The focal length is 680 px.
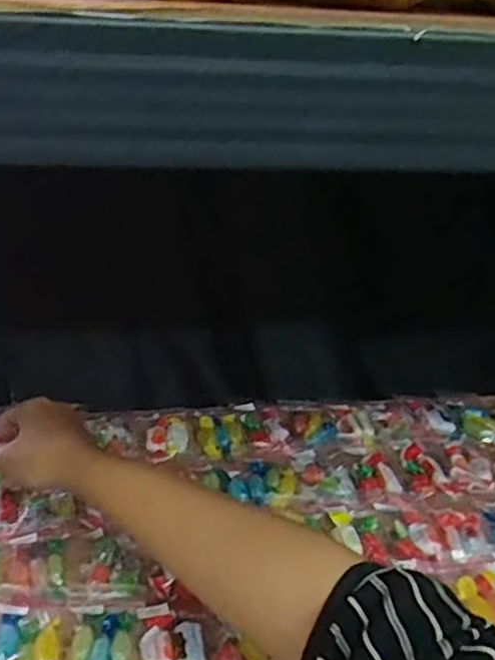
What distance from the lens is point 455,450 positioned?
0.606 metres

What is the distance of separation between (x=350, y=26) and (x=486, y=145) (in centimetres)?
6.9

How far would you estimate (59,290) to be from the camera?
784 millimetres

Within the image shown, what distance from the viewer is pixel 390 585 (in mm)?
304

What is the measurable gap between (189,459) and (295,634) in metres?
0.274

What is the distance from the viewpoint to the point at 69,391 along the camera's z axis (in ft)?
2.662

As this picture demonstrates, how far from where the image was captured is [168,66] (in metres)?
0.219

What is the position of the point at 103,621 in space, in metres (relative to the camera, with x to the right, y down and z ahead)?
(-0.088, 0.179, 0.416)

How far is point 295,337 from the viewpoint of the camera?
814mm

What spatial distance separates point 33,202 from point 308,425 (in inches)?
15.33

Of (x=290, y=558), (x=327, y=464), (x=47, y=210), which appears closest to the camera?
(x=290, y=558)

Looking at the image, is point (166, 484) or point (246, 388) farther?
point (246, 388)

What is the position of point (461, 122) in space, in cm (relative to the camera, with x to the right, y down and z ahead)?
(7.9, -7.7, 25.6)

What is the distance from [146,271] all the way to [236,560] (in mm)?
506

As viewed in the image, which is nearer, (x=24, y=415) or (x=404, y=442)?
(x=24, y=415)

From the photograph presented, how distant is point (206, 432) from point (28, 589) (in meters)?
0.216

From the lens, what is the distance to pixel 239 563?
0.338 metres

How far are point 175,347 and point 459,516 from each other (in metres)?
0.404

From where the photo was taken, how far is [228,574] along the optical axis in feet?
1.120

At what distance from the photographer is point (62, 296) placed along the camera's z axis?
2.575 feet

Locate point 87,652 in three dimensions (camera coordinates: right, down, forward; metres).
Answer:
(-0.094, 0.190, 0.399)

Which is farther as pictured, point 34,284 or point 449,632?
point 34,284

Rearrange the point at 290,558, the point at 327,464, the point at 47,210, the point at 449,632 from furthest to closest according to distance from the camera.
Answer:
the point at 47,210, the point at 327,464, the point at 290,558, the point at 449,632
